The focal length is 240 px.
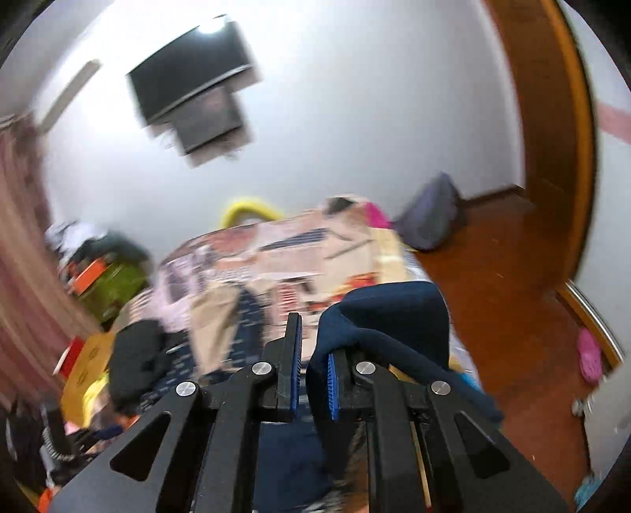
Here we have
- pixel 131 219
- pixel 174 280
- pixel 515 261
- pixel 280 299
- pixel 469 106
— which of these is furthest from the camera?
pixel 131 219

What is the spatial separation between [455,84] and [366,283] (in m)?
1.572

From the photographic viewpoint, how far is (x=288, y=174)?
1.417 metres

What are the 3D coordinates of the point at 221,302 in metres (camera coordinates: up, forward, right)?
(-0.085, 0.484, -0.181)

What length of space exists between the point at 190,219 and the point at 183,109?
748 millimetres

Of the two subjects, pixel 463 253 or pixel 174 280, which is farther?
pixel 463 253

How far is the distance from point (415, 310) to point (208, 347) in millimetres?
420

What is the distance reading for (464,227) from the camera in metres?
1.372

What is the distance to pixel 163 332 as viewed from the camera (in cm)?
57.3

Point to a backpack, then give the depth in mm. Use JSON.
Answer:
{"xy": [430, 213], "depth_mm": 1232}

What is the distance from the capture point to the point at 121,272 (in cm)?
142.4

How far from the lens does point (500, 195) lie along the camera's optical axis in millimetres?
1519

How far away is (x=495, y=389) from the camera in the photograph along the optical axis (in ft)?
1.929

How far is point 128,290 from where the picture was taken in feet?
4.738

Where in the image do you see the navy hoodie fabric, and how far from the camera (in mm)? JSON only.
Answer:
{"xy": [394, 312], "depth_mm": 109}

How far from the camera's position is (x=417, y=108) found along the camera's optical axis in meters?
1.190

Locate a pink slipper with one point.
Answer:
[590, 355]

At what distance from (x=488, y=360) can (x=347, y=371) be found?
98.2cm

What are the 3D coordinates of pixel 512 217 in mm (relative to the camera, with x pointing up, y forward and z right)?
(319, 1263, 1478)

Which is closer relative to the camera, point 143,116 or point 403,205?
point 143,116
